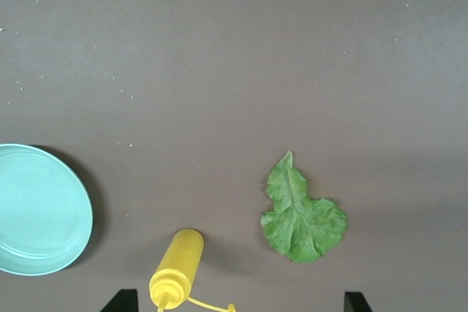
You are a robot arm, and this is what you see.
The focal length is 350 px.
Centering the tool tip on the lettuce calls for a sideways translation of 2.5 inches to the right.
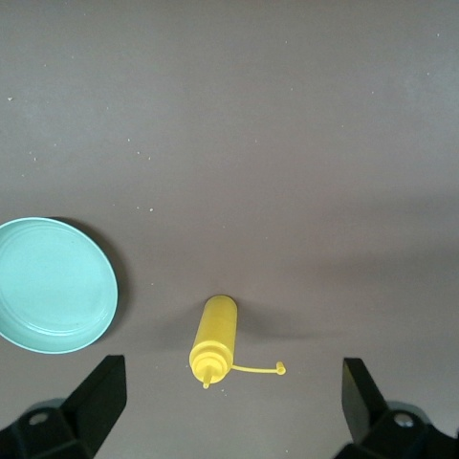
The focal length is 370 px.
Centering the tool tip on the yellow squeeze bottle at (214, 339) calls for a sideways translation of 1.5 inches to the left.
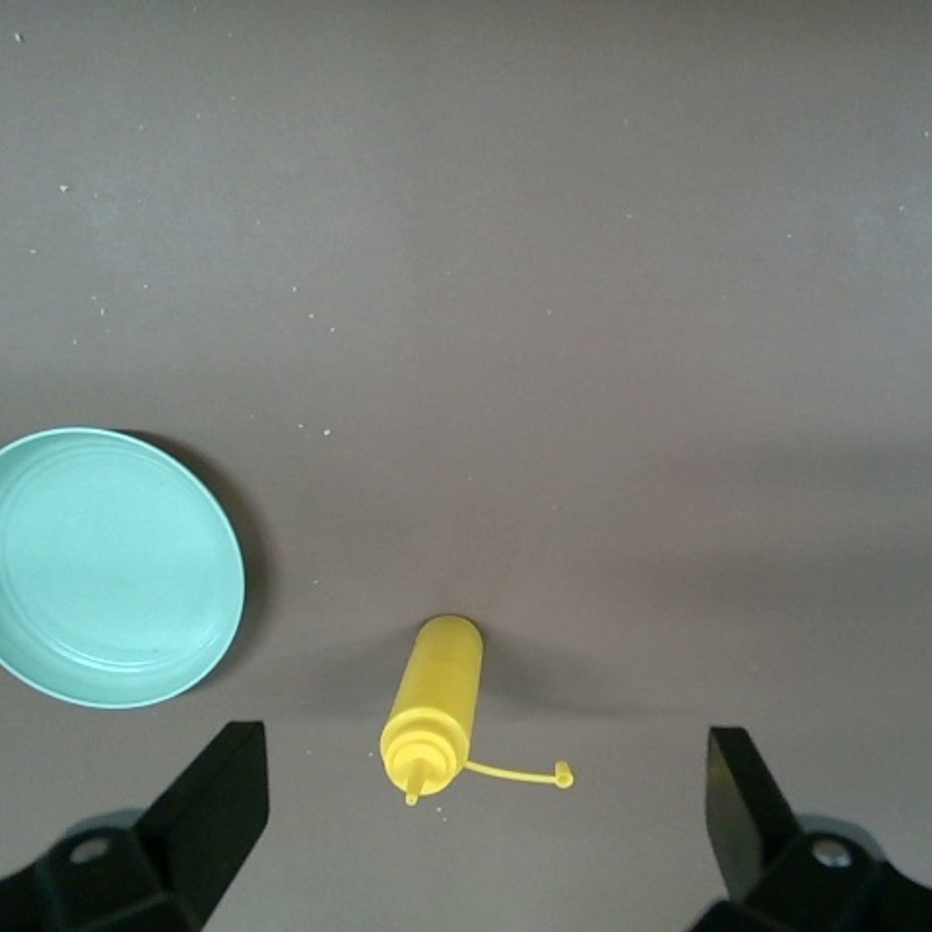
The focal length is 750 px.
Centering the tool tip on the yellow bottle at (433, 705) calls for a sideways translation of 1.8 inches to the left.
